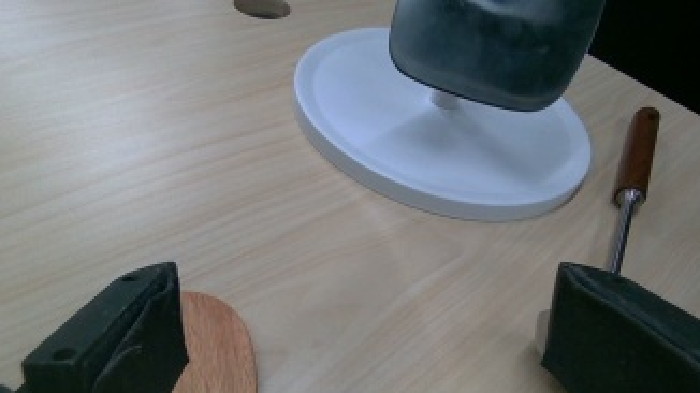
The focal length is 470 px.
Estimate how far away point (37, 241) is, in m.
0.211
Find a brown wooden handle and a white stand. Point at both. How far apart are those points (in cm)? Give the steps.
Brown wooden handle: at (634, 166), depth ≈ 30.0 cm
White stand: at (467, 159), depth ≈ 28.4 cm
Offset in the image plane ≈ 11.4 cm
Depth offset = 30.0 − 28.4 = 1.6 cm
Straight-line distance = √(offset in the image plane² + depth offset²) = √(11.4² + 1.6²) = 11.5 cm
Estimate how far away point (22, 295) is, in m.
0.193
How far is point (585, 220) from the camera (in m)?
0.282
